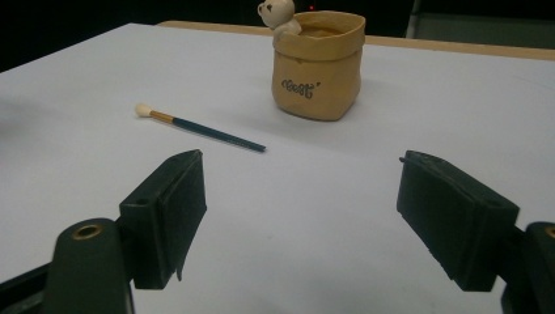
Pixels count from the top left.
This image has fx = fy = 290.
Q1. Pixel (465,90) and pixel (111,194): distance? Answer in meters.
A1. 0.338 m

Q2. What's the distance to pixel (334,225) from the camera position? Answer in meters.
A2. 0.180 m

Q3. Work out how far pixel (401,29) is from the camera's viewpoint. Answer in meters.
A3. 1.589 m

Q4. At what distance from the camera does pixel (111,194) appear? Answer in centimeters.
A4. 22.1 cm

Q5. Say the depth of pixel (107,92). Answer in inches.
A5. 14.3 in

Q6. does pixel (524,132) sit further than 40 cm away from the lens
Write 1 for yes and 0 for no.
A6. 0

